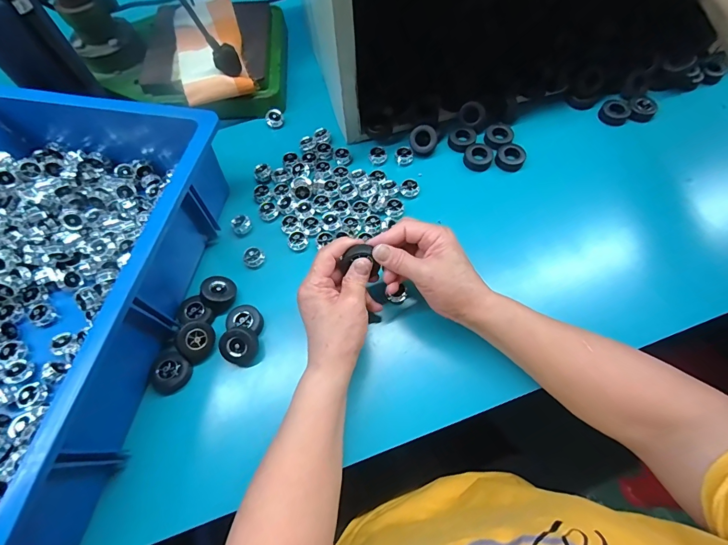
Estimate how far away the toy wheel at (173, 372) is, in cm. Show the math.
Edge pixels: (184, 358), (155, 391)
True size ≈ 4.5 cm
Size in the image = √((184 − 155)² + (391 − 358)²) = 44 px
Focal length ≈ 370 px
Depth = focal length × true size / size in the image = 370 × 4.5 / 44 = 37.8 cm
